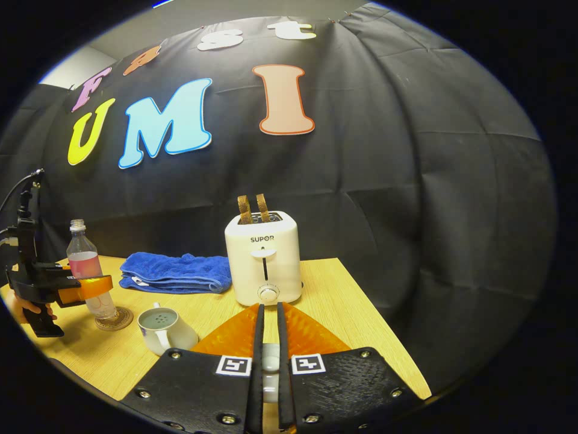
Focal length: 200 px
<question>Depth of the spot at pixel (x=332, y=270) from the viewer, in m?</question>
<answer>0.462 metres.</answer>
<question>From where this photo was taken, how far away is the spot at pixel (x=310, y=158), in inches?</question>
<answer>20.2 inches.</answer>
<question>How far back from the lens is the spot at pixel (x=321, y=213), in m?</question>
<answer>0.536 metres.</answer>
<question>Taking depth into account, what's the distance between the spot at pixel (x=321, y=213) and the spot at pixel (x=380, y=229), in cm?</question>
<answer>17.7 centimetres.</answer>
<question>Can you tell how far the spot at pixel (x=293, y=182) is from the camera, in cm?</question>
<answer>51.9 centimetres.</answer>
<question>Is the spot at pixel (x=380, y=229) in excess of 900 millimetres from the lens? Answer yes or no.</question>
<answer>No.</answer>
